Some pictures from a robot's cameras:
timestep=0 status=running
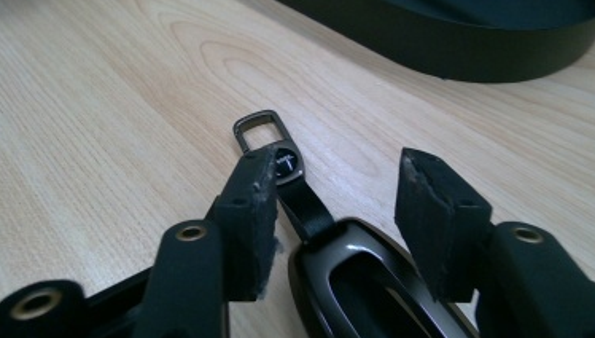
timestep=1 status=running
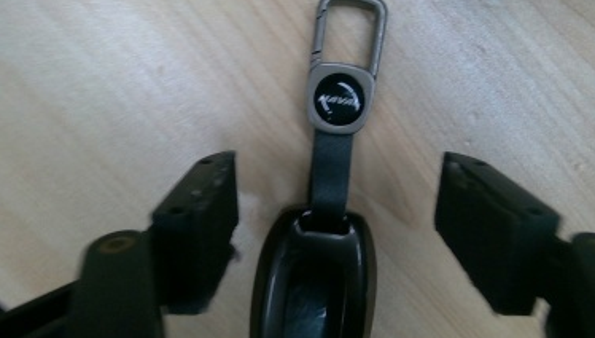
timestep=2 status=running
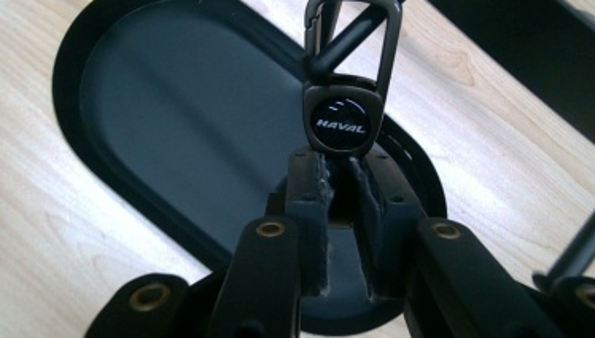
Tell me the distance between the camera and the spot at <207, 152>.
25.9 centimetres or so.
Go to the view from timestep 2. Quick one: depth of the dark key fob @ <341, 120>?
I'd say 9.7 centimetres.
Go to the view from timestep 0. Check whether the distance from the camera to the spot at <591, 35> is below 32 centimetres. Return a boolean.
True
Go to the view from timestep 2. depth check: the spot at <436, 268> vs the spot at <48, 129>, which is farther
The spot at <48, 129>, by depth.
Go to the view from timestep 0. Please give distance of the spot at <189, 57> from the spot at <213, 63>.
My estimate is 1.4 centimetres.
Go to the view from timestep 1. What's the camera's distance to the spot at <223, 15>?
About 10.9 centimetres.
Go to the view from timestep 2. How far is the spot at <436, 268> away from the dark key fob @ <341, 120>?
Around 4.9 centimetres.
